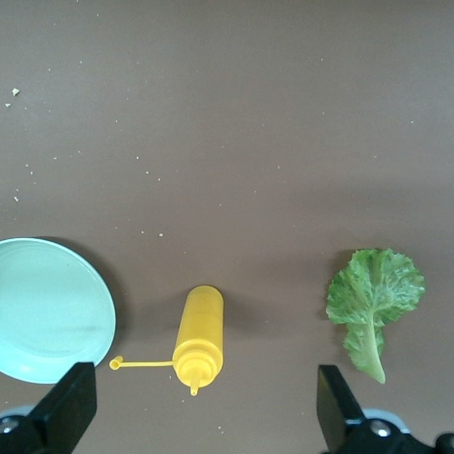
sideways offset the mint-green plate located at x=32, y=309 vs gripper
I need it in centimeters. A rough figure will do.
25 centimeters left
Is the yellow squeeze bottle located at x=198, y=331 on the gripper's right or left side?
left
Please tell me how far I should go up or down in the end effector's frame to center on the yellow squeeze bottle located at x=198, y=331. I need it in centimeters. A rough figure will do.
6 centimeters down
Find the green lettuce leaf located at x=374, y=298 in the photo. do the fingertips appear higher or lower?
lower
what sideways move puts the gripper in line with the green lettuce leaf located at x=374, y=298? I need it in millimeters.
184 millimeters right
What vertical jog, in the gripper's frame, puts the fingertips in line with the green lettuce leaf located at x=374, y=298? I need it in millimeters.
50 millimeters down
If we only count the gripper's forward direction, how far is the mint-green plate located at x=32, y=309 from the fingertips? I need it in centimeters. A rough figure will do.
32 centimeters
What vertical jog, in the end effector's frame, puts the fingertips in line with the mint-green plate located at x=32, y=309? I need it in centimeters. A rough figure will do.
7 centimeters down
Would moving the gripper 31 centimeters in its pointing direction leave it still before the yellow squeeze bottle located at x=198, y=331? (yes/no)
no
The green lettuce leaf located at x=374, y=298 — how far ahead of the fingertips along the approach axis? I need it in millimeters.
291 millimeters
